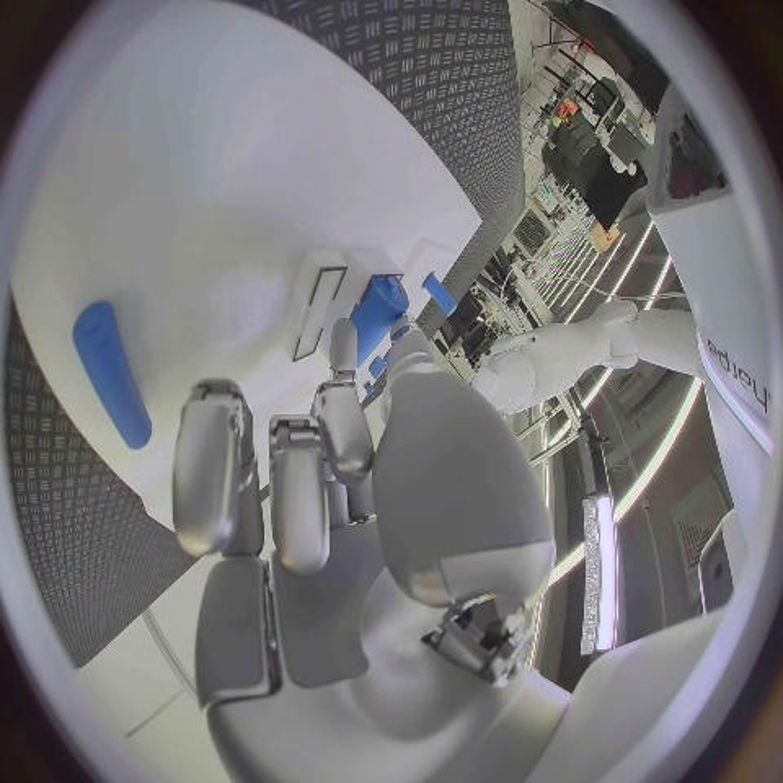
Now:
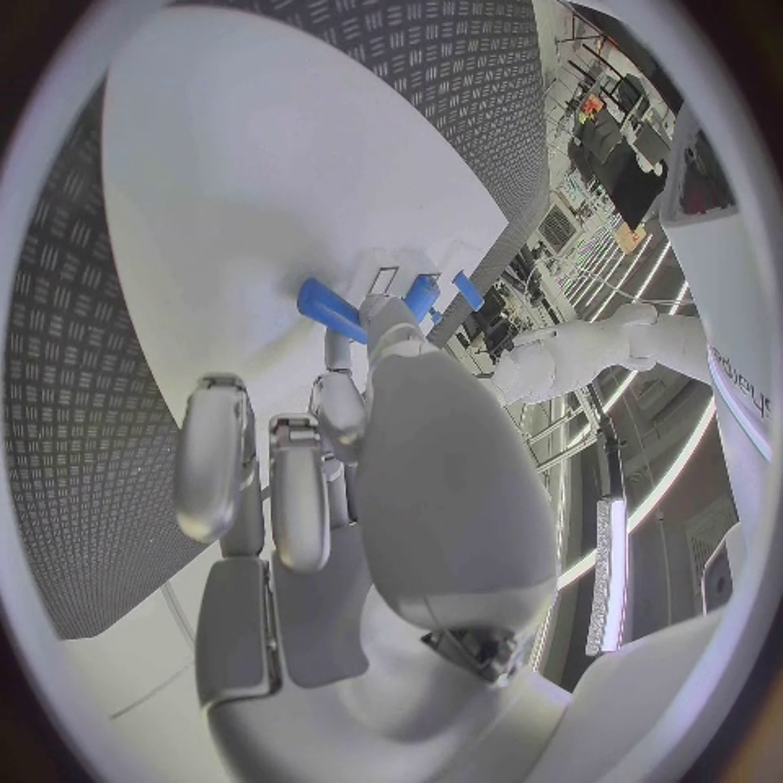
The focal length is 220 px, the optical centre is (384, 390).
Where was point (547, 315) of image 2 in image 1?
[524, 318]
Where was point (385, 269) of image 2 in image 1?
[329, 270]
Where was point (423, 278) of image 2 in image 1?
[381, 279]
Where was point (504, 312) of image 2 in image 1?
[481, 316]
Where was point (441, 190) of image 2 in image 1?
[399, 175]
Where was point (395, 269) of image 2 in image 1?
[343, 270]
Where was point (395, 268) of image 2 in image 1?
[343, 268]
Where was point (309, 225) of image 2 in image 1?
[222, 221]
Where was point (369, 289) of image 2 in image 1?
[312, 295]
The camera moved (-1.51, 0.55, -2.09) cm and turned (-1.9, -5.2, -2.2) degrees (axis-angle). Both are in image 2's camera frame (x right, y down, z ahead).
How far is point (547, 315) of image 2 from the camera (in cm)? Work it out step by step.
Match in image 1: (524, 318)
Lens distortion: too large to triangulate
Depth ≈ 63.8 cm
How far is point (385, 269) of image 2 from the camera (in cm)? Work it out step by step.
Match in image 1: (329, 270)
Lens distortion: too large to triangulate
Depth ≈ 11.1 cm
